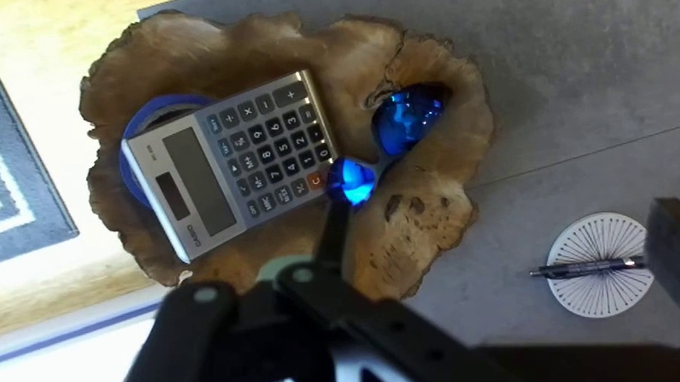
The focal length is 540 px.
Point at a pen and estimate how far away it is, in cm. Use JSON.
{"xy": [571, 270], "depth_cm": 50.2}
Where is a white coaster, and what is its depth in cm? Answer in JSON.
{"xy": [597, 302], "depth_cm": 51.2}
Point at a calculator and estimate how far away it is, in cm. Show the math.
Pixel: (267, 165)
Endpoints: (155, 201), (332, 130)
Span in pixels = sqrt((332 - 155)^2 + (201 - 130)^2) = 191 px
Actual span ≈ 14.2 cm
Depth = focal length * actual span / span in pixels = 540 * 14.2 / 191 = 40.1 cm
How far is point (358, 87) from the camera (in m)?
0.425
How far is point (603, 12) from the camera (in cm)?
46.2
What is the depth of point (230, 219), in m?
0.425
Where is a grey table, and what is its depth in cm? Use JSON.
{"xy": [631, 16], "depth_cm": 46.5}
